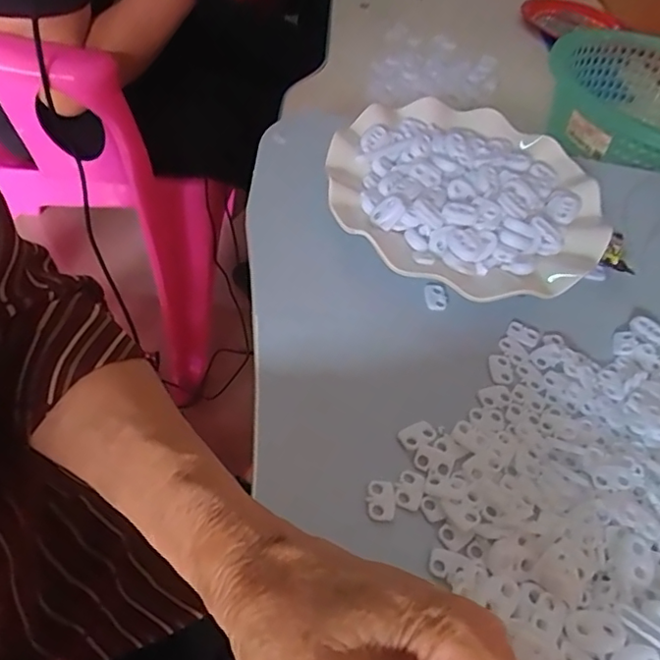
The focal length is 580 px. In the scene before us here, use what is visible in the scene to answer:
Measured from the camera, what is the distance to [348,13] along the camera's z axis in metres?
0.855

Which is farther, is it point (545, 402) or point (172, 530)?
point (545, 402)

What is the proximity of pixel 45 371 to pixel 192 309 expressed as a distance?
580mm

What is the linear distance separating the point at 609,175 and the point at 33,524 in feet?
1.529

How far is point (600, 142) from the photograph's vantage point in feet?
1.594

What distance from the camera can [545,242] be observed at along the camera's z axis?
0.354m

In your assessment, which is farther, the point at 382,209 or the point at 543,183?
the point at 543,183

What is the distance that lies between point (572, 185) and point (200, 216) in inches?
22.38

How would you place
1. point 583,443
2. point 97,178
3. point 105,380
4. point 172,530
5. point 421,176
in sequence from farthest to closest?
point 97,178 → point 421,176 → point 583,443 → point 105,380 → point 172,530

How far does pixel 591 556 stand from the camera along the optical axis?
24.7 centimetres

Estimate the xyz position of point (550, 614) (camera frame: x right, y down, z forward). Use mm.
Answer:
(89, 114, 233)

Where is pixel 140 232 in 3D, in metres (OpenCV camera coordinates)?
(-0.260, -0.135, 0.799)

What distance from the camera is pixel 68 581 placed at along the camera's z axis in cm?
34.1

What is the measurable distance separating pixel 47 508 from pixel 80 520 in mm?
23

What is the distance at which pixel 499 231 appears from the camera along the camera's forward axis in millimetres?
347

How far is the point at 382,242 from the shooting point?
338 mm

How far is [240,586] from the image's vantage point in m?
0.175

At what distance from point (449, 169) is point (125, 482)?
0.271 metres

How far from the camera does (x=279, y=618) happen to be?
160mm

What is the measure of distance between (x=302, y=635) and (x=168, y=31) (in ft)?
2.636

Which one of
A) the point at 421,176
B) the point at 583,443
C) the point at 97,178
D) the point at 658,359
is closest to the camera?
the point at 583,443

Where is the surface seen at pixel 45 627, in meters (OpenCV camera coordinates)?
(-0.156, 0.163, 0.318)

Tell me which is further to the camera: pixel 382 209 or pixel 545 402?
pixel 382 209
